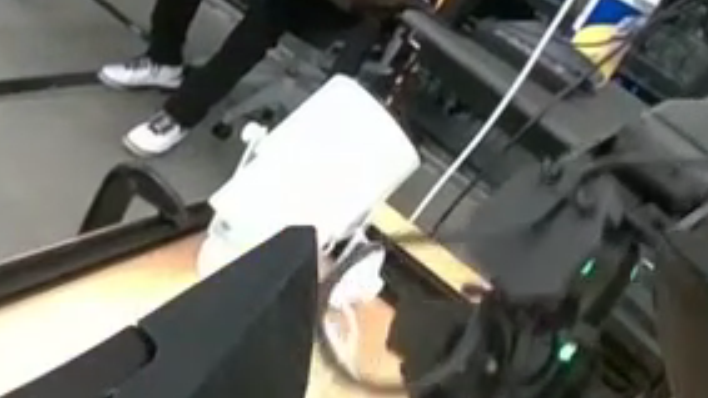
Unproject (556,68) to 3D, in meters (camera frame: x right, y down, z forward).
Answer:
(0.326, -0.210, 1.273)

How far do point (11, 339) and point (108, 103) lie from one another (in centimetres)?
219.9

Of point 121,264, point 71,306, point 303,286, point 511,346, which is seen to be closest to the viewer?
point 303,286

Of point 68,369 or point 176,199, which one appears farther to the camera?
point 176,199

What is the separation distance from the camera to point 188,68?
2930mm

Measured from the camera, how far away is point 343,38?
2.320 metres

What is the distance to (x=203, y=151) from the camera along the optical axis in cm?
259.9

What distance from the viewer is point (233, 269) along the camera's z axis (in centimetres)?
9.3

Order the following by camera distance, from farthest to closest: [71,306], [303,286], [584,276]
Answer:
[71,306], [584,276], [303,286]

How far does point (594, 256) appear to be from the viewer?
404 millimetres

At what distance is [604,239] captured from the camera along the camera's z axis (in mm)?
406

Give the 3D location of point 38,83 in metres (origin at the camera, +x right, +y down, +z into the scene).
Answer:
(-0.967, -0.359, 2.532)

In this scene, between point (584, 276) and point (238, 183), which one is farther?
point (238, 183)

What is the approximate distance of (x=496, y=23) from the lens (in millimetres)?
1333

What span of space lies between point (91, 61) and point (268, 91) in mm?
635

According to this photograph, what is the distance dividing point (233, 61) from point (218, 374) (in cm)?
240.9

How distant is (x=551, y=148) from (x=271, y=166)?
1.917ft

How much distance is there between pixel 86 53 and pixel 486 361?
2.672 m

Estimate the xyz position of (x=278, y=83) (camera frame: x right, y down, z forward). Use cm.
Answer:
(-28.5, -44.7, 312.2)

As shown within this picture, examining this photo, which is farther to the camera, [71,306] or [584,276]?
[71,306]

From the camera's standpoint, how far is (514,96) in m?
1.152

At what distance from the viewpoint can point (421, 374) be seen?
17.73 inches

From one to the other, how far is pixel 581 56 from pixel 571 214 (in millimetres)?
1096
